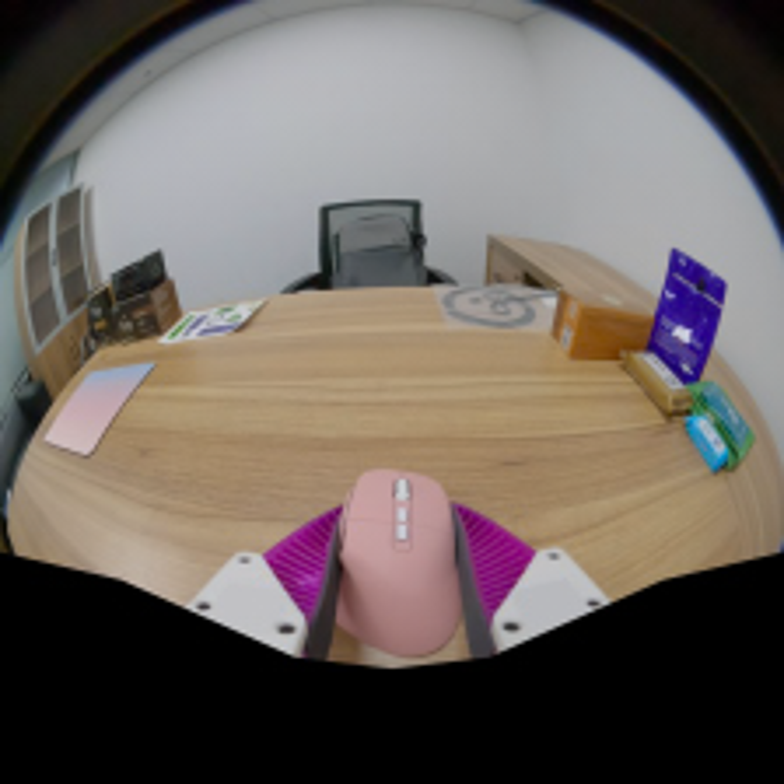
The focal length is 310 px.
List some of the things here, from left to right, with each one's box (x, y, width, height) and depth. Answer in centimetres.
- brown cardboard box: [112, 280, 70, 60]; 44.9 cm
- black office chair: [280, 200, 175, 94]; 104.0 cm
- brown cardboard box: [553, 287, 101, 73]; 32.5 cm

